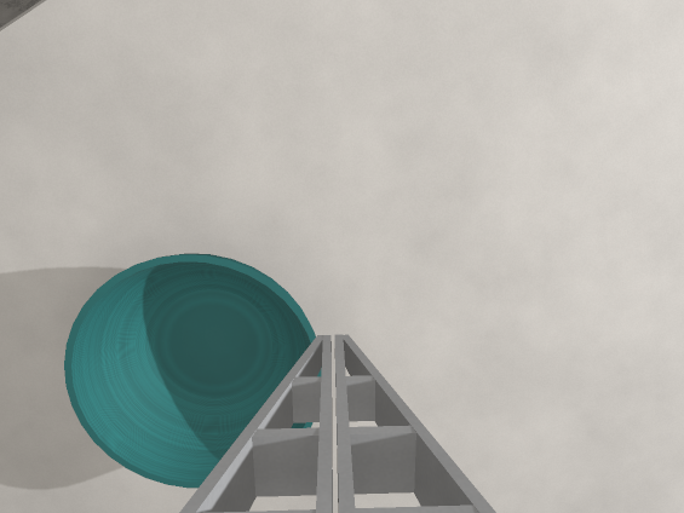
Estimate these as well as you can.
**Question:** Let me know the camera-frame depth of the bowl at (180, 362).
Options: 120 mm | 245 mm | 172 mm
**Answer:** 245 mm

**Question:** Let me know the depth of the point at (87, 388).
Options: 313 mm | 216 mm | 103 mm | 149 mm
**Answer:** 216 mm

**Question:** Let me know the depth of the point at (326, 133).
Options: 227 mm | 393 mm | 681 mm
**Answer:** 227 mm

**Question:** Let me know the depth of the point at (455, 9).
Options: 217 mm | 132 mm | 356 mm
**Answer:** 217 mm

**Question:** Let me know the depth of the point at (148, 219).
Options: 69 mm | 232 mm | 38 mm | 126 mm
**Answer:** 232 mm

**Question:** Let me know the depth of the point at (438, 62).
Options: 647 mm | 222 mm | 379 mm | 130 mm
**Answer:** 222 mm

